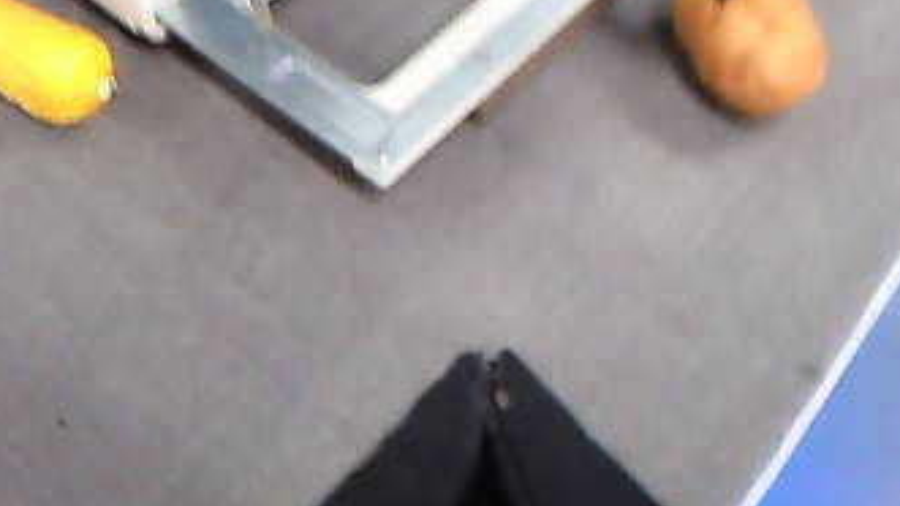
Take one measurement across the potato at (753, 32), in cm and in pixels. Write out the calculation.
True size ~ 6.9 cm
Edges: (687, 66), (811, 4)
Apparent size = sqrt((811 - 687)**2 + (66 - 4)**2) = 139 px
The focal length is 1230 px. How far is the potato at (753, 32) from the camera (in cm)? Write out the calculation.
Distance = focal length * true size / apparent size = 1230 * 6.9 / 139 = 61.1 cm
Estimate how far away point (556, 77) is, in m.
0.646
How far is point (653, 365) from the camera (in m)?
0.553
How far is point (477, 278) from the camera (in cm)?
57.8
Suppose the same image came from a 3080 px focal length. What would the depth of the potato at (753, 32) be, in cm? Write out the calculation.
Distance = focal length * true size / apparent size = 3080 * 6.9 / 139 = 152.9 cm
